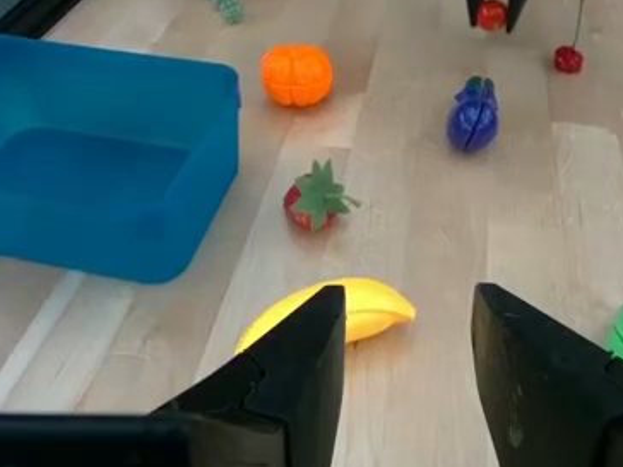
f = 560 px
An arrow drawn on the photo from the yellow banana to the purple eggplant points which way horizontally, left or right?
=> Right
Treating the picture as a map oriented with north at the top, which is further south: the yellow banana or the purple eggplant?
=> The yellow banana
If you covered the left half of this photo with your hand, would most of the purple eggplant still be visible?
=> Yes
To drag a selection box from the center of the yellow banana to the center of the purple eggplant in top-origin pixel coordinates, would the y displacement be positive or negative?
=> Negative
